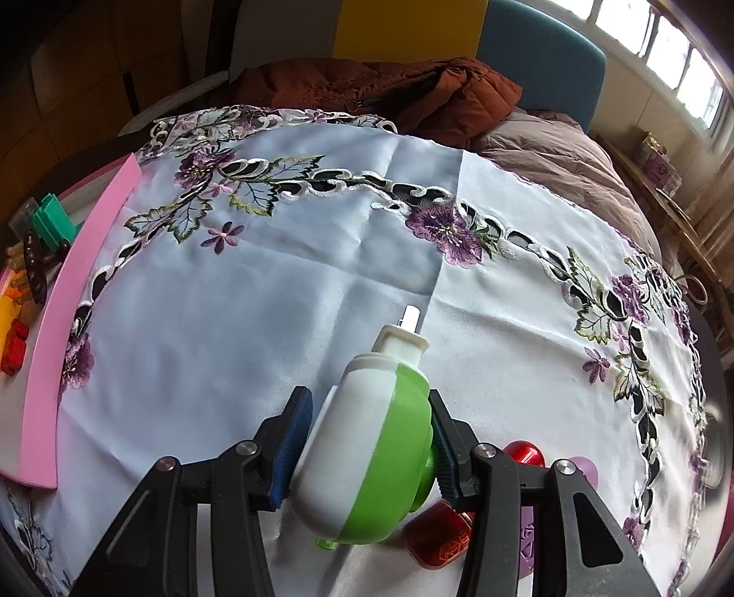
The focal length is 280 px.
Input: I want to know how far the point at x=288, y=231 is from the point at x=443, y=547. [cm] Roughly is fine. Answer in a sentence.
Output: distance from the point at x=288, y=231 to the point at x=443, y=547 is roughly 18 cm
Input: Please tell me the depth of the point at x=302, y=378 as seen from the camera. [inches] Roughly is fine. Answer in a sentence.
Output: The camera sees the point at x=302, y=378 at a depth of 5 in.
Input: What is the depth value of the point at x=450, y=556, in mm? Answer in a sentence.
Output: The distance between the lens and the point at x=450, y=556 is 75 mm.
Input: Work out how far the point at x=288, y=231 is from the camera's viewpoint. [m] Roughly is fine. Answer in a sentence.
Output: The point at x=288, y=231 has a depth from the camera of 0.17 m.
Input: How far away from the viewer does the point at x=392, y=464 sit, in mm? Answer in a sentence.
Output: The camera is separated from the point at x=392, y=464 by 69 mm.
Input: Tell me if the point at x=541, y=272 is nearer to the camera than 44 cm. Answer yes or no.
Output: Yes
